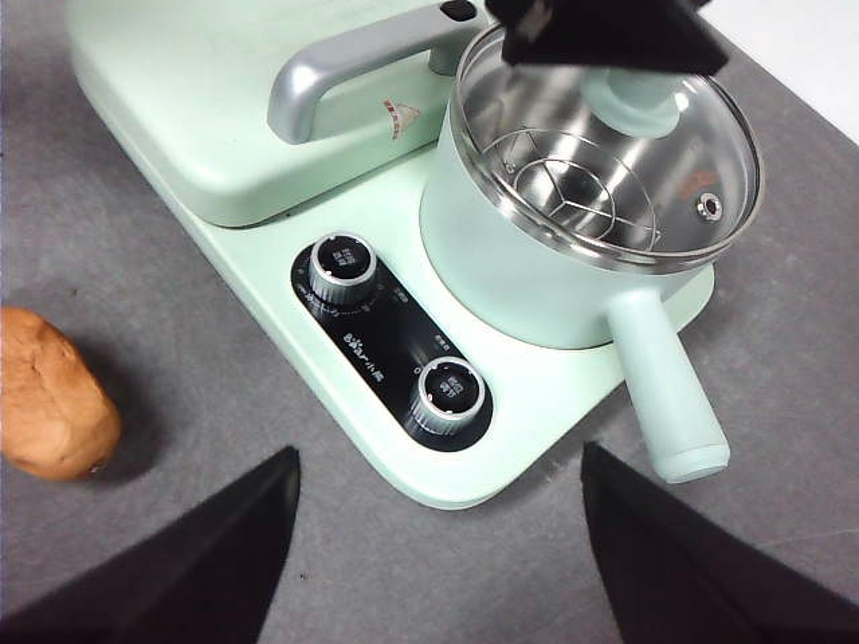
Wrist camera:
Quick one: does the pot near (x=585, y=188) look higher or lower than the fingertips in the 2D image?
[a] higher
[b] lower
[a]
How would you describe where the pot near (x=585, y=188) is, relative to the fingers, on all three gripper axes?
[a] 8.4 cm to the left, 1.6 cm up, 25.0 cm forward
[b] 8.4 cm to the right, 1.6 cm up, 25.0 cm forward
[b]
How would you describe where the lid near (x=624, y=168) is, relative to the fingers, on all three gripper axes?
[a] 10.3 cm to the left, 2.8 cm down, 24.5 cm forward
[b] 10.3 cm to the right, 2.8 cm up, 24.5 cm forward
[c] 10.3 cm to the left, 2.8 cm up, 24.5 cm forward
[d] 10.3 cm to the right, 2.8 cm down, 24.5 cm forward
[b]
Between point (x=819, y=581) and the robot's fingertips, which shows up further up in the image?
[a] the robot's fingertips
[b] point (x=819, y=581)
[a]
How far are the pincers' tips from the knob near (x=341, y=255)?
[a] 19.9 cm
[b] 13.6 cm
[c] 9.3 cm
[a]
